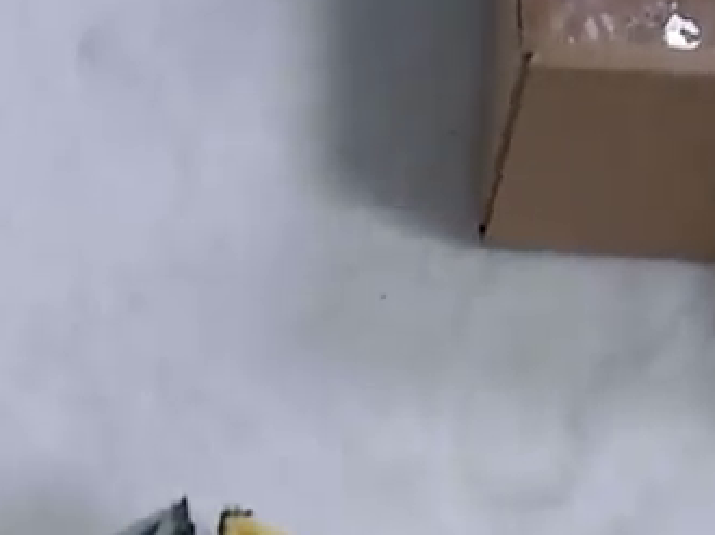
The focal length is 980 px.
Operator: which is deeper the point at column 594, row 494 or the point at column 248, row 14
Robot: point at column 248, row 14
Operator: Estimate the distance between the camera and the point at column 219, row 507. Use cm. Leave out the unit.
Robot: 16.3
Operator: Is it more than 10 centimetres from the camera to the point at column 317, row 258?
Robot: Yes
